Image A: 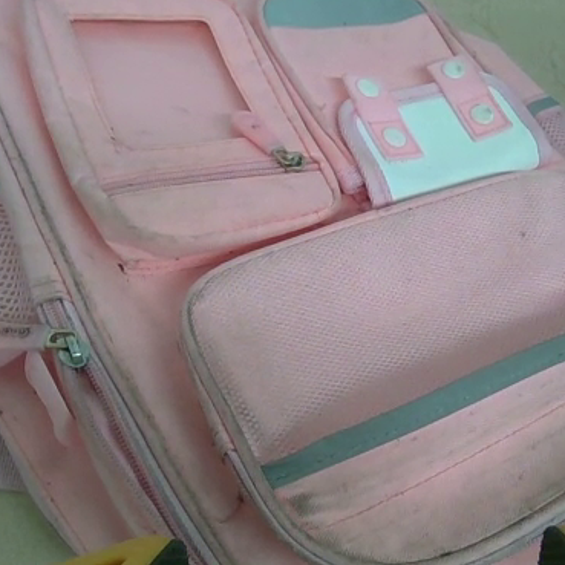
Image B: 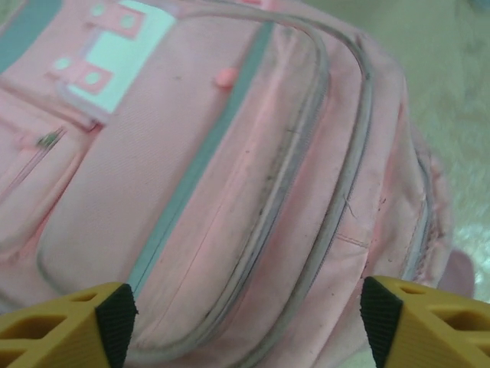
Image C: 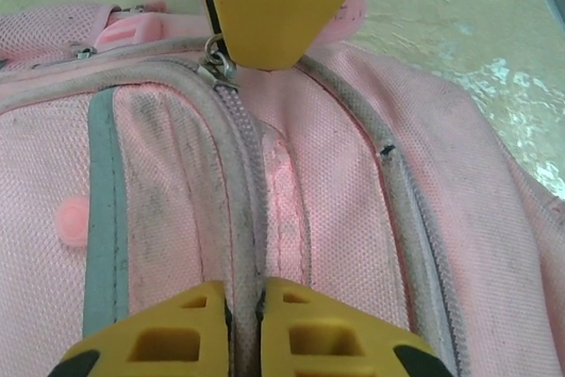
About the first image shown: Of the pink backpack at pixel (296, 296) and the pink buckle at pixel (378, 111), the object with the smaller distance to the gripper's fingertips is the pink backpack.
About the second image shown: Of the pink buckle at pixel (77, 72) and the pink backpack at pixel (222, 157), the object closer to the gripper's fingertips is the pink backpack.
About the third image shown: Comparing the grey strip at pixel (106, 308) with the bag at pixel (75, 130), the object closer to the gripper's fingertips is the grey strip.
